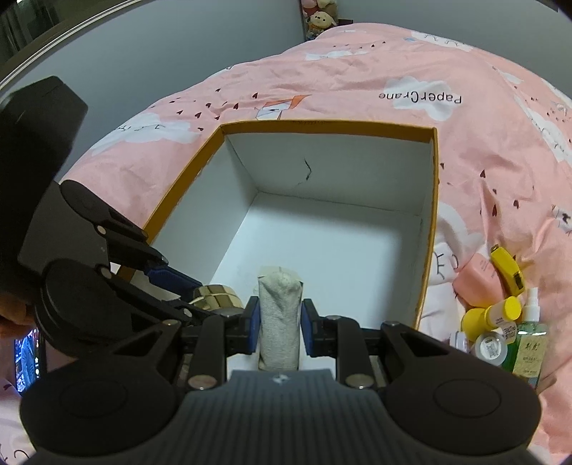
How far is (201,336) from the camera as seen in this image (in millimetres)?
79

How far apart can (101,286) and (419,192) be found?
0.254 metres

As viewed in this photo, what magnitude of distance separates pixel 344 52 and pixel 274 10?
1241 mm

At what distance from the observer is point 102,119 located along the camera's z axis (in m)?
0.903

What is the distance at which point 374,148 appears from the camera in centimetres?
21.0

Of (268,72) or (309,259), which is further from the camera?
(268,72)

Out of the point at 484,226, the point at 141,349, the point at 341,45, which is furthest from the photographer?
the point at 341,45

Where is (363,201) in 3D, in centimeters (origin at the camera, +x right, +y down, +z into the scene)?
(8.6, -4.1, 27.5)

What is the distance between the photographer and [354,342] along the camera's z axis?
0.077 meters

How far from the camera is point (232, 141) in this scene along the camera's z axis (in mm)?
273

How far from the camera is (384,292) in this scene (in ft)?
0.752

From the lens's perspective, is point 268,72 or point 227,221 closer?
point 227,221

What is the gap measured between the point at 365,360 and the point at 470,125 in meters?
0.445

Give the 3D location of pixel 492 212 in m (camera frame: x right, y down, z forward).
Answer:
(0.250, -0.034, 0.246)

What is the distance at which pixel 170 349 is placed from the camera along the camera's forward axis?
7.2 cm

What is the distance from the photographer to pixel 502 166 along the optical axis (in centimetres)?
29.0

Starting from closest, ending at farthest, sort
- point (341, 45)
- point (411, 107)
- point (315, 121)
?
1. point (315, 121)
2. point (411, 107)
3. point (341, 45)

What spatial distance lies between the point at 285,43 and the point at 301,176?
1.803 m

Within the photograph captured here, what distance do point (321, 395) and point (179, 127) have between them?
0.437 metres

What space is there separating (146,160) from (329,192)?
0.748 ft

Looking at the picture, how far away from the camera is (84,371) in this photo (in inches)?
1.93

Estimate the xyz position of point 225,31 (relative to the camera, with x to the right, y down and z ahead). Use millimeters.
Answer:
(-310, -1160, 1140)

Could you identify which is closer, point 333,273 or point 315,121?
point 315,121
